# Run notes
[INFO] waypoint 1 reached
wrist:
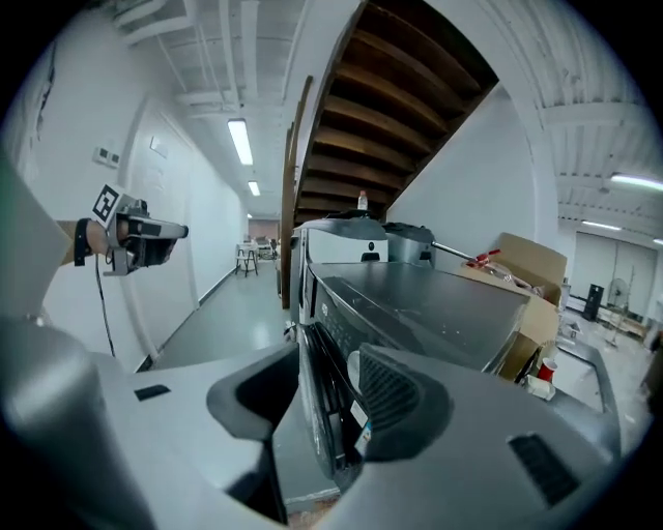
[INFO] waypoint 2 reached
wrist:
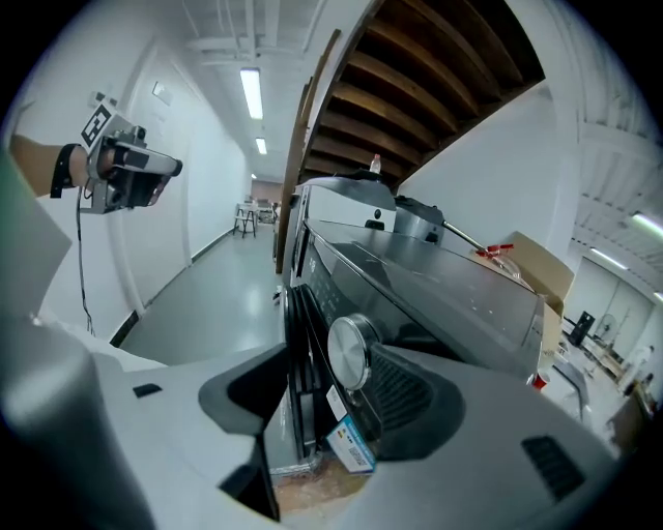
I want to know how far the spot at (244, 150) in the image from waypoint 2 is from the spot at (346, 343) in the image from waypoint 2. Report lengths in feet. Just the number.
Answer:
15.1
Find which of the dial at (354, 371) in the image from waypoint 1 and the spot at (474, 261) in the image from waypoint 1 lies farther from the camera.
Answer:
spot at (474, 261) in the image from waypoint 1
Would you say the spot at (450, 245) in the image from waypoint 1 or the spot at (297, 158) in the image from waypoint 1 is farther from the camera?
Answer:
spot at (297, 158) in the image from waypoint 1
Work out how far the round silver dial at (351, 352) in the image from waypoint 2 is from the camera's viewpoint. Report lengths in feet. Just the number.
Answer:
0.4
